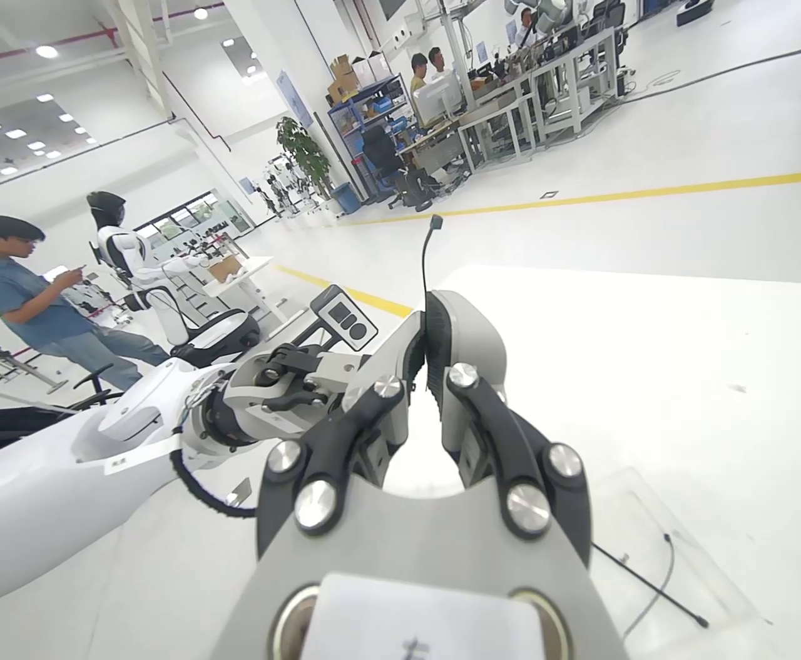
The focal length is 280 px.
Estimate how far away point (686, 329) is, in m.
0.352
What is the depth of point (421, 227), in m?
3.291
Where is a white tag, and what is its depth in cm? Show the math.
Position in the image: (363, 617)
Edges: (312, 616), (537, 616)
Apparent size = 537 − 312 = 225 px
Actual size ≈ 3.5 cm
Depth = focal length × actual size / apparent size = 280 × 3.5 / 225 = 4.4 cm
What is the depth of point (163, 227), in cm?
509.0
